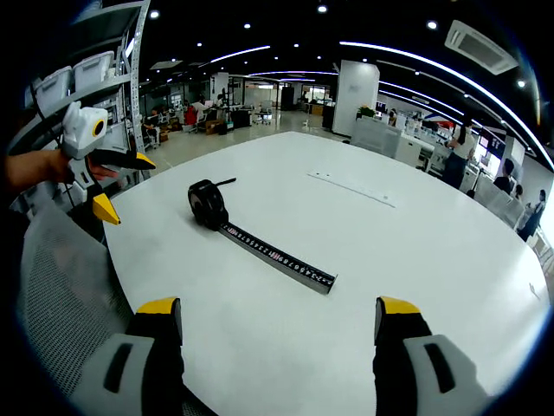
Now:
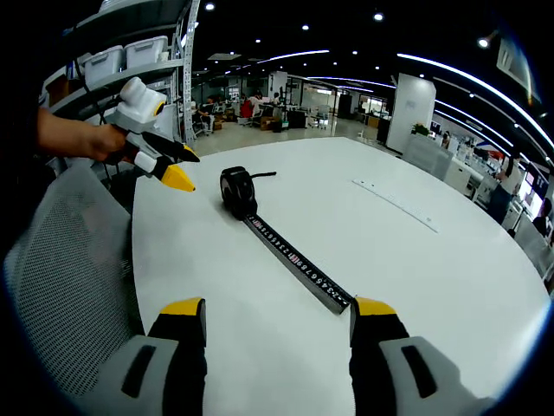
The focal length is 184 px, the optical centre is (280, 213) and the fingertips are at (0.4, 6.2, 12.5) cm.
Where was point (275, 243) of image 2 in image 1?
[254, 245]
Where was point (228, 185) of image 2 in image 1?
[199, 200]
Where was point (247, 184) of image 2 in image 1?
[216, 196]
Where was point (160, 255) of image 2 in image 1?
[141, 275]
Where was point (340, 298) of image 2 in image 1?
[325, 280]
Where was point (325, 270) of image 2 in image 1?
[304, 260]
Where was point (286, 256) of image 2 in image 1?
[266, 255]
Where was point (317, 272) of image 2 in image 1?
[298, 263]
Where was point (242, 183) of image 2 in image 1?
[212, 195]
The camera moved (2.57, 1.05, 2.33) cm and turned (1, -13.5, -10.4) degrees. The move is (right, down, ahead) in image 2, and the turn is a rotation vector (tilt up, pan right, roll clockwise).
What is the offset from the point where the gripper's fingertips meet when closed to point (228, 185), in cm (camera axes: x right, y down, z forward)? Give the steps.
In image 1: (199, 200)
Lens distortion: too large to triangulate
Estimated depth ≈ 31.7 cm
Right of the camera ≈ -9.2 cm
Down from the camera ≈ -5.0 cm
Offset = (right, down, depth) − fingertips = (-9.2, -5.0, 31.7) − (0.4, 6.2, 12.5) = (-9.6, -11.2, 19.2) cm
If I closed now, would that point be between the fingertips? no
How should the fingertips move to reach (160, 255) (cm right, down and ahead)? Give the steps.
In image 1: (141, 275)
Lens distortion: too large to triangulate
Estimated depth ≈ 25.1 cm
Right of the camera ≈ -19.8 cm
Down from the camera ≈ 6.8 cm
Offset = (right, down, depth) − fingertips = (-19.8, 6.8, 25.1) − (0.4, 6.2, 12.5) = (-20.2, 0.6, 12.6) cm
If I closed now, would that point be between the fingertips? no
